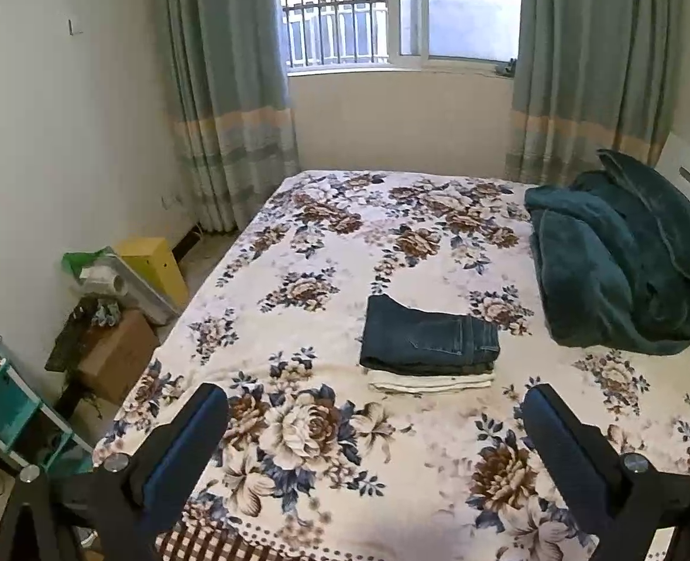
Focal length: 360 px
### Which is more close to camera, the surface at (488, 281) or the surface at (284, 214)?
surface at (488, 281)

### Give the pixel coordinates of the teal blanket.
(635, 259)

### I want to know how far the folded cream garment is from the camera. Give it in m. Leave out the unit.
0.727

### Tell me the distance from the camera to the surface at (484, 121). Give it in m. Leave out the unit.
1.553

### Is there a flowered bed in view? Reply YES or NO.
YES

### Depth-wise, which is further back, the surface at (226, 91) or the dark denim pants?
surface at (226, 91)

